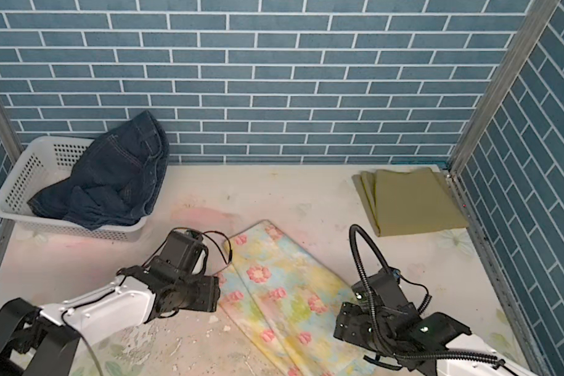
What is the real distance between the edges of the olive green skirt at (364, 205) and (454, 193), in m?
0.232
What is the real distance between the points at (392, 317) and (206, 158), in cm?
74.4
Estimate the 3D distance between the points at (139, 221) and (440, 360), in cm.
63.9
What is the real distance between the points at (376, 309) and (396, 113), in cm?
66.5
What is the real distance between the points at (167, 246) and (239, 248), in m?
0.343
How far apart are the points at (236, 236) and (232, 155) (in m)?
0.290
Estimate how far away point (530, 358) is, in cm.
93.3
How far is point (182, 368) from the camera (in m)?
0.889
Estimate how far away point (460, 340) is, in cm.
58.0
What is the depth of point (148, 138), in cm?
110.9
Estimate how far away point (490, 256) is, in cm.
112.4
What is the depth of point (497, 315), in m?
0.972
